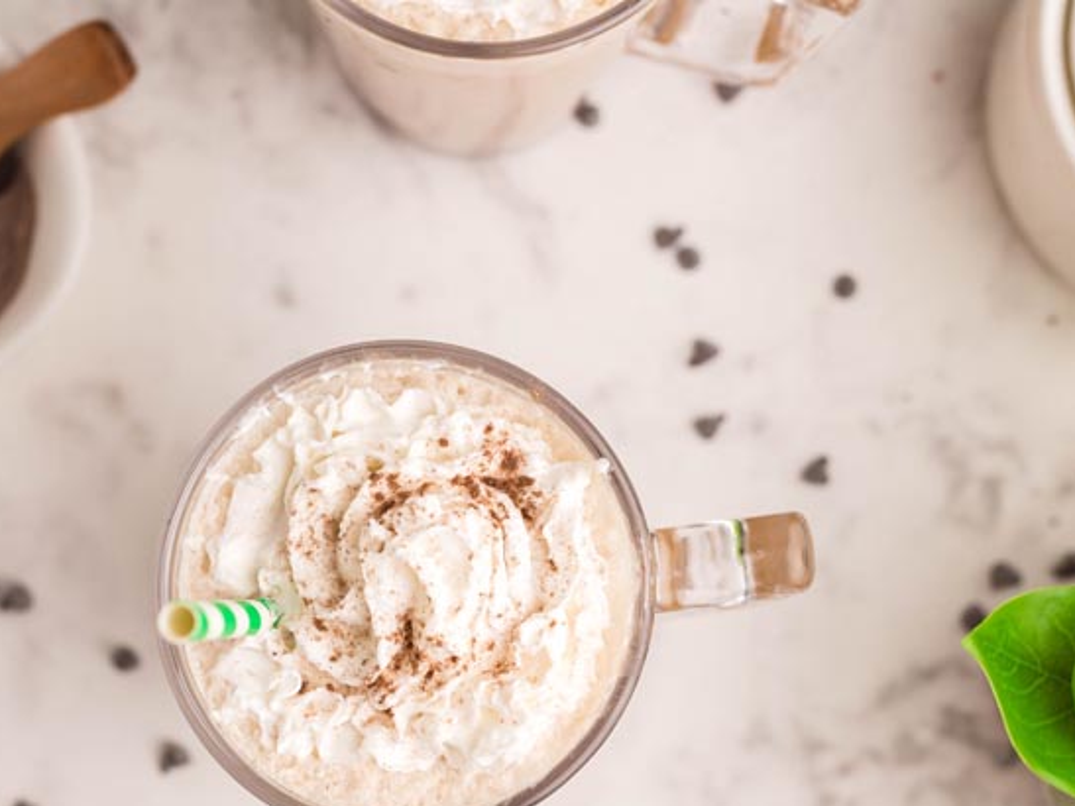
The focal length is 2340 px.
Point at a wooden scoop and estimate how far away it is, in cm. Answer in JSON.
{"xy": [6, 103], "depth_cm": 46.8}
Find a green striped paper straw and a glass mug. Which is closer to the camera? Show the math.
Green striped paper straw: pixel (217, 618), depth ≈ 39.1 cm
Glass mug: pixel (655, 582), depth ≈ 43.9 cm
Comparison: 39.1 < 43.9
Closer to the camera: green striped paper straw
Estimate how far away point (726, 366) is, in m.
0.506
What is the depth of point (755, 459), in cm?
50.5
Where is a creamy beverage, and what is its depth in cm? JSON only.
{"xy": [411, 588], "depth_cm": 41.0}
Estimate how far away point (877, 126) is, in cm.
50.7
